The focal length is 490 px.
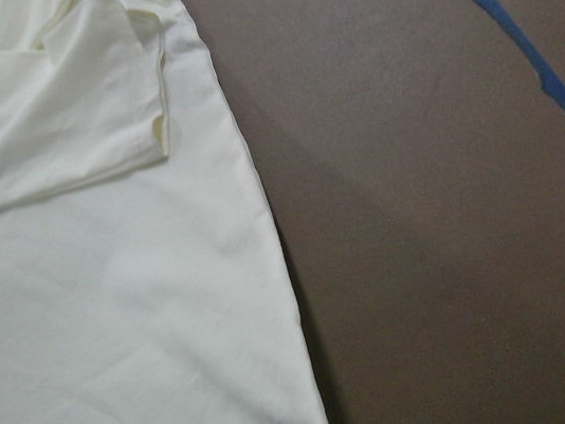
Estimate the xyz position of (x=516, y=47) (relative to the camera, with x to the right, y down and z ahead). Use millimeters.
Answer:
(125, -88, 259)

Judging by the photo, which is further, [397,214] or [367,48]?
[367,48]

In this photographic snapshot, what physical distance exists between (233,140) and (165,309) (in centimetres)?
10.7

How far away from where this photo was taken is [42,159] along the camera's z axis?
33.1 centimetres

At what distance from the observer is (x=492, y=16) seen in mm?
268

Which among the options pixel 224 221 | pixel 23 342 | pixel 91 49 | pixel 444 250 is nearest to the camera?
pixel 444 250

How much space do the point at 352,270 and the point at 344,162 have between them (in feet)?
0.199

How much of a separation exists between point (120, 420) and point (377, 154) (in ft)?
0.674

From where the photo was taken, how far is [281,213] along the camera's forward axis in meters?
0.275

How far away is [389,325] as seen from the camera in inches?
9.56

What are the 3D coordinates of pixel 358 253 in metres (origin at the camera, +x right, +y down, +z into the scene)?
(0.040, 0.022, 0.257)

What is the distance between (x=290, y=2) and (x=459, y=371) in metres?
0.237

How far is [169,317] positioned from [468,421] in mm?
163

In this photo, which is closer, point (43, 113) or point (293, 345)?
point (293, 345)

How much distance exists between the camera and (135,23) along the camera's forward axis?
330 millimetres

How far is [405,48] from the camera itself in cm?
27.9

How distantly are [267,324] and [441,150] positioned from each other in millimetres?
130

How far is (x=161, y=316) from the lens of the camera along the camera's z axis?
28.1cm

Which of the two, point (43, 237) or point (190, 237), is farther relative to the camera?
point (43, 237)

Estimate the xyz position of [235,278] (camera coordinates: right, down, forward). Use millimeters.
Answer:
(-26, 37, 272)

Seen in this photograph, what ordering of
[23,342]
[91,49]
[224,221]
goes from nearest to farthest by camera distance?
[224,221], [23,342], [91,49]

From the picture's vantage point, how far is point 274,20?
311 millimetres

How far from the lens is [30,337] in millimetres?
305
